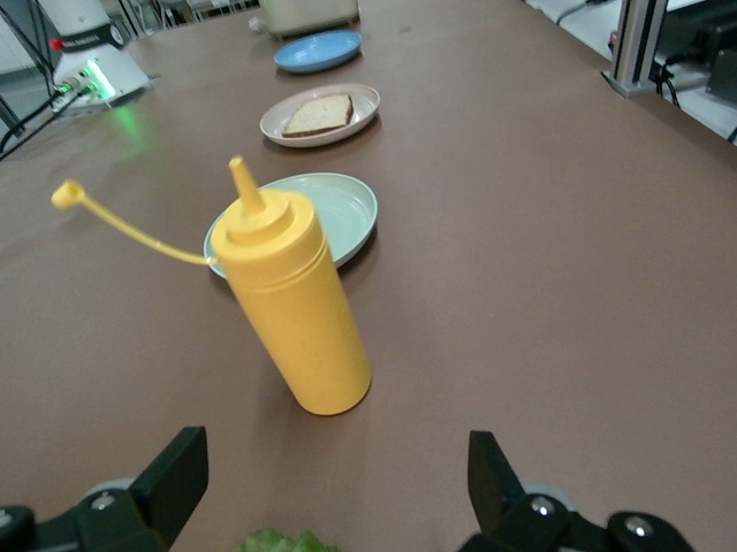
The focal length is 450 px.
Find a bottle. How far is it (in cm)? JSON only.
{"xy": [270, 242], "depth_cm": 23.1}
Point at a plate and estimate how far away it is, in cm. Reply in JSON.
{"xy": [364, 98], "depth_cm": 74.7}
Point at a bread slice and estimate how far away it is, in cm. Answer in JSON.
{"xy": [324, 114], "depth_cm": 71.9}
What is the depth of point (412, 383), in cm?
34.6
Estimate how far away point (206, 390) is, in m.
0.377
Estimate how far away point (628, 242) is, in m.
0.414
